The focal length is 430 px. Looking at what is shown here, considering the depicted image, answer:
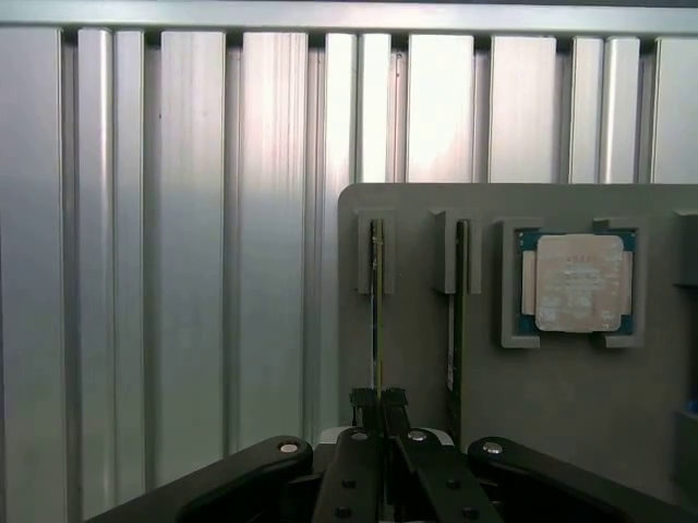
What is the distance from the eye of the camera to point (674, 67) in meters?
0.204

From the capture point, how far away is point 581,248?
18.6cm

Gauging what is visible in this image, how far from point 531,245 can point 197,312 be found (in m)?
0.159

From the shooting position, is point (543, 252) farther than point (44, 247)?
No

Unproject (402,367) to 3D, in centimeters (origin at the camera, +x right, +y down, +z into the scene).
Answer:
(2.6, 4.7, 20.1)

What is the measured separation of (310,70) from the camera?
0.692ft

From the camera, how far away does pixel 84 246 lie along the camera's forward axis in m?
0.209

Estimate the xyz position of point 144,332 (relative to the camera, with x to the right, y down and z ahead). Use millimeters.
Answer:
(-100, 32, 210)

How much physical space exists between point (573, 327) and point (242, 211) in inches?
6.32

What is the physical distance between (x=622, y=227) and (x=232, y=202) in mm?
179

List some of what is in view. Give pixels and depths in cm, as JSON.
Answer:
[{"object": "ram", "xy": [376, 286], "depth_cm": 17.9}, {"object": "grey holder", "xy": [567, 414], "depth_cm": 20.2}, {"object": "processor chip", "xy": [575, 281], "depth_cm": 18.7}]

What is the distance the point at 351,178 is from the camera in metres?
0.207

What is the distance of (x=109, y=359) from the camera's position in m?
0.211

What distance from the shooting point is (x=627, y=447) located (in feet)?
0.666

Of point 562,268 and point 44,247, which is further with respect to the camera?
point 44,247

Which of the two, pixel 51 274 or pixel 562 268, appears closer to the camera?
pixel 562 268

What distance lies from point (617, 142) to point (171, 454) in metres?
0.268

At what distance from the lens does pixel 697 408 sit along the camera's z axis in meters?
0.198
